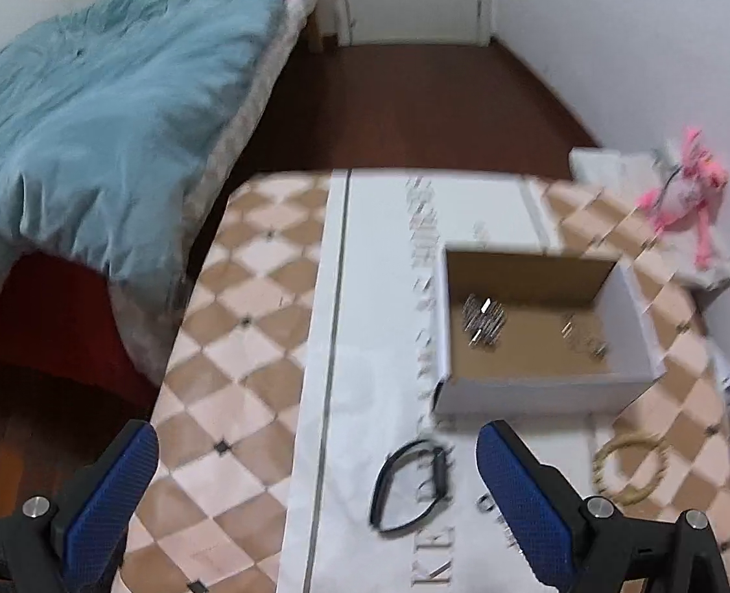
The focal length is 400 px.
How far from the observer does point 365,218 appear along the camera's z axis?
44.6 cm

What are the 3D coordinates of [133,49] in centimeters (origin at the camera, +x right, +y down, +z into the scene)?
(-54.1, -61.9, 71.4)

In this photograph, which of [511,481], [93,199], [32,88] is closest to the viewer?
[511,481]

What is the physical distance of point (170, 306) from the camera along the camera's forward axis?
0.43 meters

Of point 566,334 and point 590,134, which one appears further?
point 590,134

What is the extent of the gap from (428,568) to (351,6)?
2513mm

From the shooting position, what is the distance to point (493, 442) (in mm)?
102

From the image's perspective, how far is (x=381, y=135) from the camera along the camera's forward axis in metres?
1.39

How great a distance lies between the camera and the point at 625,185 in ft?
2.86

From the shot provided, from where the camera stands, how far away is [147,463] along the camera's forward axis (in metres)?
0.09

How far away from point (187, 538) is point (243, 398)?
12.9 cm

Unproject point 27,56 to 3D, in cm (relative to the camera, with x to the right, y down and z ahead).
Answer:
(-139.1, -107.3, 99.5)

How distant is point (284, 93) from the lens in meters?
1.69

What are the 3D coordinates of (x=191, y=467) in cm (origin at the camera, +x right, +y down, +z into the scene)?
(-13.7, 13.9, 27.9)

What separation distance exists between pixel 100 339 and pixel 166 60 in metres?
0.50

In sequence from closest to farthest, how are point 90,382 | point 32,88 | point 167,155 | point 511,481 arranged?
point 511,481
point 167,155
point 90,382
point 32,88

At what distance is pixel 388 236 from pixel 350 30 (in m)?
2.22

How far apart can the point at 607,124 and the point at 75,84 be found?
1609mm

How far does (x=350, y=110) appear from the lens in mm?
1525

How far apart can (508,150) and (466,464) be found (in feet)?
4.31

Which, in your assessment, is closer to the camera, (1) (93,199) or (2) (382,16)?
(1) (93,199)

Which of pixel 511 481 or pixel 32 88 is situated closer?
pixel 511 481

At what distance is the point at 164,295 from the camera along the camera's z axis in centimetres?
42.0
